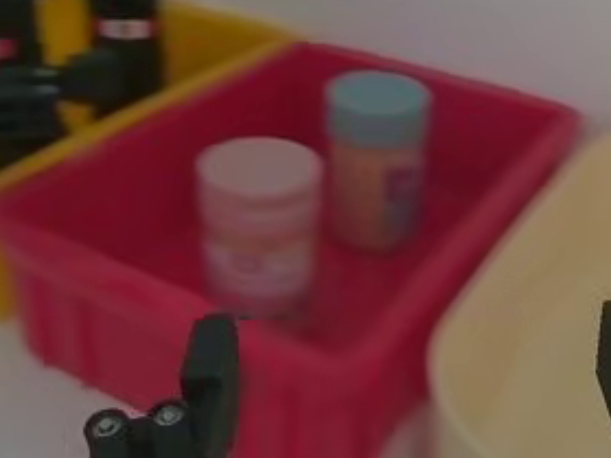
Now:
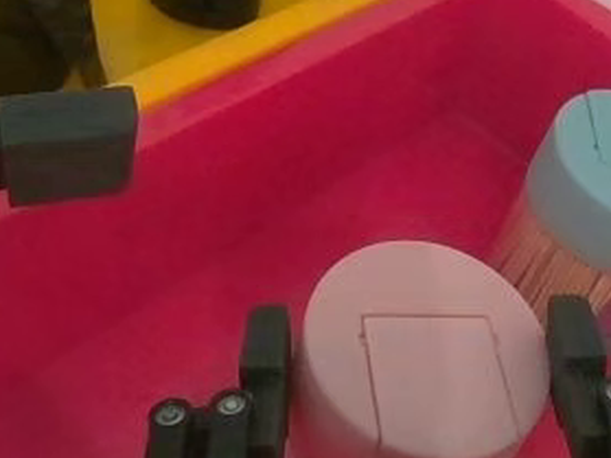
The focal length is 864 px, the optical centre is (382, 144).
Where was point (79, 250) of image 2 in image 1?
[101, 208]
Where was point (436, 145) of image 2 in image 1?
hidden
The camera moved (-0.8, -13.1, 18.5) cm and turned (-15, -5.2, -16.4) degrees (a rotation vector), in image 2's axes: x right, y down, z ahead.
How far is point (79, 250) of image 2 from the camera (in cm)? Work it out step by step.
Same point in image 1: (101, 208)
Lens distortion: small
With the camera's turn undone = (101, 208) rotated by (15, 5.2, 16.4) degrees = (204, -88)
Parallax in y = -88 - 250 = -338 px
Pixels from centre = -88 - 144 = -232 px
Depth = (focal length * move down - pixels from centre * move ahead) / parallax = (864 * (-13.1) - (-232) * 18.5) / (-338) = (-11318.4 - (-4292)) / (-338) = -7026.4 / (-338) = 20.8 cm
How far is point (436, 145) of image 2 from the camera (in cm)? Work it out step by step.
Same point in image 1: hidden, so can't triangulate
Estimated depth ≈ 31.4 cm
